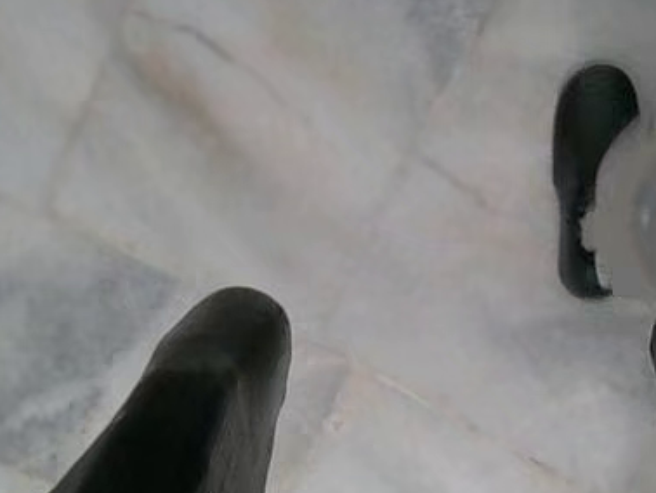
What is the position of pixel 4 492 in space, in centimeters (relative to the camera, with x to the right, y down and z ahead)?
(-27.8, 21.4, 63.0)

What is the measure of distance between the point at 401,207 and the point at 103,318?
26.1 cm

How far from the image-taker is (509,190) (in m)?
0.53

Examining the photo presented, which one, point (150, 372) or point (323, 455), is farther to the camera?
point (323, 455)

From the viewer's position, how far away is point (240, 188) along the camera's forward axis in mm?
567

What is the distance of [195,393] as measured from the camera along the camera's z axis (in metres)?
0.07

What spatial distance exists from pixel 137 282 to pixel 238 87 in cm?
17.6

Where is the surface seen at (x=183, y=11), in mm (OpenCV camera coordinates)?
(-105, -174, 553)

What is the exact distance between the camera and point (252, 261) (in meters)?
0.57

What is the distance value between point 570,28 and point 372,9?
0.477 ft

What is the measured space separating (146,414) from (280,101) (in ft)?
1.63

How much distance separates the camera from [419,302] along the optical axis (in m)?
0.56

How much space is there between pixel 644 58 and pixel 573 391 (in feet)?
0.86

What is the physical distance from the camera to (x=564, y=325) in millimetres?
540

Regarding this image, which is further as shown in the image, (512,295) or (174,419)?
(512,295)

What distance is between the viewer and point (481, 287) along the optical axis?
54.8cm

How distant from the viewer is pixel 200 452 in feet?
0.21

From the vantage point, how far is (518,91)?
518mm

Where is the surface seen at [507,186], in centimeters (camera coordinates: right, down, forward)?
(13.9, -4.6, 53.1)

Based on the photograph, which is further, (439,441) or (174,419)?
(439,441)

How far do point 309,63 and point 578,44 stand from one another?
0.654 feet
